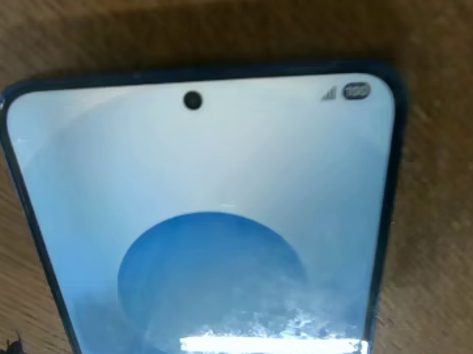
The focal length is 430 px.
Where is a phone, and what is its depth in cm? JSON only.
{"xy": [203, 177], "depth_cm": 8.7}
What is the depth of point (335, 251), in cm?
9.6
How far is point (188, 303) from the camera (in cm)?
10.4
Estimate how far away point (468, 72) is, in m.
0.084
